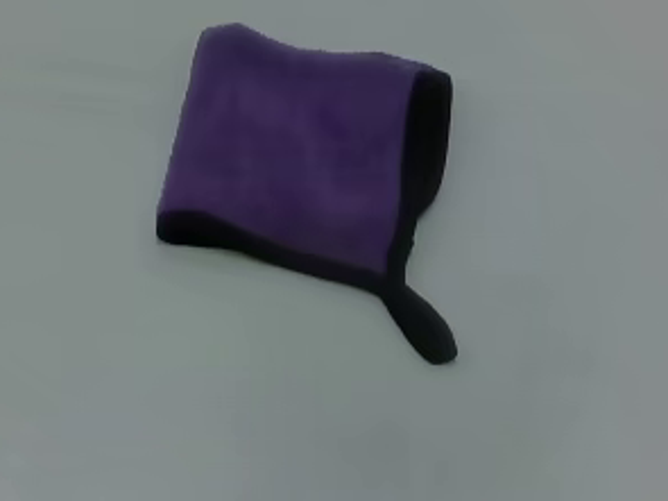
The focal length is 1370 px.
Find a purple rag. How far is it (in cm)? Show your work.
Location: (309, 155)
Opposite edges: (172, 152), (423, 212)
Size in pixels = √((423 − 172)² + (212 − 152)²) = 258 px
Actual size ≈ 11.0 cm
Distance = focal length × actual size ÷ size in pixels = 1370 × 11.0 ÷ 258 = 58.4 cm
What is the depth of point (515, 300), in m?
0.573
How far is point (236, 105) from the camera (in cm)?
60.0
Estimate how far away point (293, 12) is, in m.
0.661
